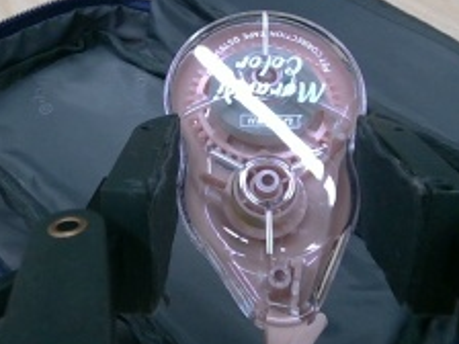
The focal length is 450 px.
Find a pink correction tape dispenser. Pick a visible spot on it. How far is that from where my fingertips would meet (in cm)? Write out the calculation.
Where the fingertips would meet: pixel (264, 146), depth: about 11.2 cm
Pink correction tape dispenser: pixel (263, 95), depth: about 9.5 cm
Forward = object depth - fingertip depth = 9.5 - 11.2 = -1.7 cm
Right of the fingertips: about -0.1 cm
Down from the fingertips: about -1.2 cm
Straight-line distance = sqrt(forward^2 + right^2 + down^2) = sqrt((-1.7)^2 + (-0.1)^2 + (-1.2)^2) = 2.1 cm
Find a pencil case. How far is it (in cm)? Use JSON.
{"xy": [35, 95], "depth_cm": 22.6}
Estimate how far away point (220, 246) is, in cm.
8.6
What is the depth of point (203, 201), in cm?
9.0
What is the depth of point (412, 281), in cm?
7.2
